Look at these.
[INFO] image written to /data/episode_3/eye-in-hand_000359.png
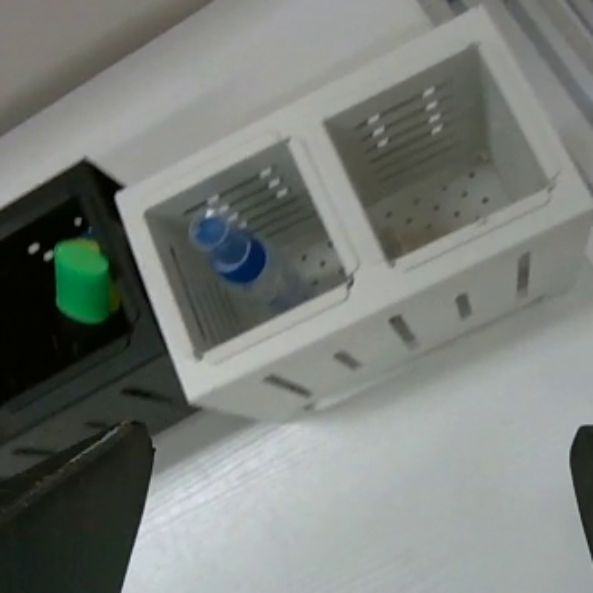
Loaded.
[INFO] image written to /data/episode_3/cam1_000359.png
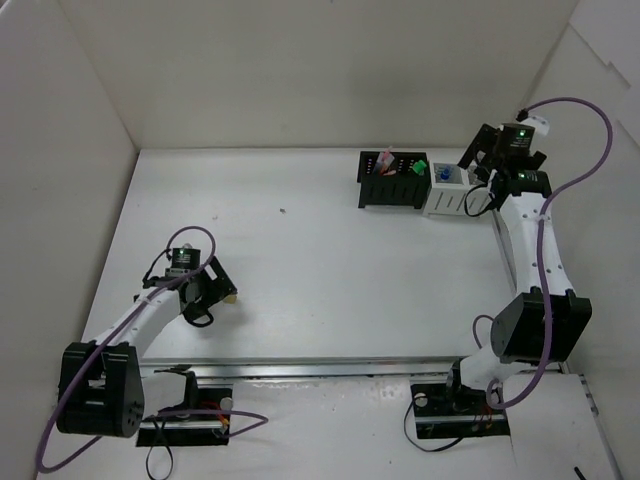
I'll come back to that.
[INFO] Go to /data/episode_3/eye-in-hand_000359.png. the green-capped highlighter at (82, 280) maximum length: 4.0 centimetres
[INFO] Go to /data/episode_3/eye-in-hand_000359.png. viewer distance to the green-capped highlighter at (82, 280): 31.3 centimetres
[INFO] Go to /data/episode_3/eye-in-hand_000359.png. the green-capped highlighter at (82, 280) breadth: 2.6 centimetres
